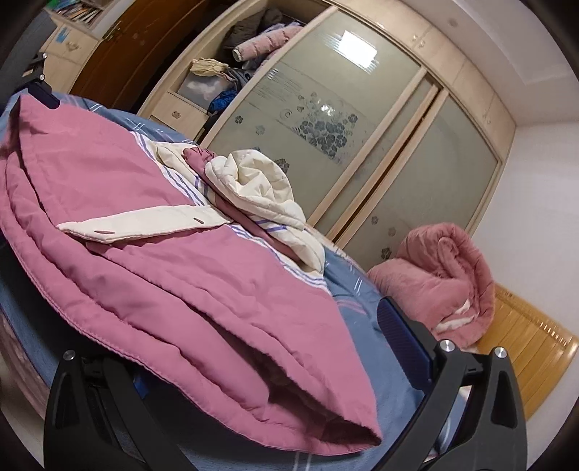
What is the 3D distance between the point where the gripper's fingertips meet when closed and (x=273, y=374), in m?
0.058

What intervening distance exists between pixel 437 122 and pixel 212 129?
4.815ft

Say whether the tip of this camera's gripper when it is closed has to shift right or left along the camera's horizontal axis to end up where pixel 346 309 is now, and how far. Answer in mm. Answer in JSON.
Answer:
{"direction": "right", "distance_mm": 107}

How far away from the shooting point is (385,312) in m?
0.100

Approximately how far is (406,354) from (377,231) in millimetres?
1318

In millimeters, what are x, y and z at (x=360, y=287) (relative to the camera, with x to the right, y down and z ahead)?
(254, 175, 725)

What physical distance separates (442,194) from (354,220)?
2.248 ft

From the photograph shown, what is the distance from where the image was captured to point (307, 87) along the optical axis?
1100mm

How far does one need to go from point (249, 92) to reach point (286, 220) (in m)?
1.072

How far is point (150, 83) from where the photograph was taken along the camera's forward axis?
1766 millimetres

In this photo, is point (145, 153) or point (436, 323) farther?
point (436, 323)

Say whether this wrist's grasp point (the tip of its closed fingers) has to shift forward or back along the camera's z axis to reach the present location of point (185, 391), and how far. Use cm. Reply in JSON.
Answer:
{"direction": "back", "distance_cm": 5.1}

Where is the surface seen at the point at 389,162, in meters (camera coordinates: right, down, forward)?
(0.632, -0.450, 1.213)

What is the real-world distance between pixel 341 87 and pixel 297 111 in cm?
32.2

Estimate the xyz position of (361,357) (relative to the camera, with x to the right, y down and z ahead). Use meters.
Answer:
(0.102, 0.165, 0.259)

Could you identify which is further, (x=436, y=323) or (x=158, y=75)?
(x=158, y=75)

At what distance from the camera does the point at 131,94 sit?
1.560 metres

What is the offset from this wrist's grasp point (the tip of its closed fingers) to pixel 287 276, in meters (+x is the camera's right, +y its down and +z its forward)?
(0.001, 0.021, 0.190)

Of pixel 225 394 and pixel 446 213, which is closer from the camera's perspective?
pixel 225 394

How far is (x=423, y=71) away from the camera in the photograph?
1.015 m

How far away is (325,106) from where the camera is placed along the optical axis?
112.8 cm

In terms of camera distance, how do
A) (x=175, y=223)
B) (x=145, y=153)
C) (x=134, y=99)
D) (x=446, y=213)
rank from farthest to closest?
(x=134, y=99) → (x=446, y=213) → (x=145, y=153) → (x=175, y=223)

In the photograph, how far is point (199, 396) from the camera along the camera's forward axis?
0.082 metres

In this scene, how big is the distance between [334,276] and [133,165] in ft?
1.634

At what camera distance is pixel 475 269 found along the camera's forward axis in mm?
751

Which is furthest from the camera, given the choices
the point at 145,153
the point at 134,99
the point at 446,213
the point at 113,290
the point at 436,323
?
the point at 134,99

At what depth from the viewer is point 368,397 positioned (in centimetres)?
16.2
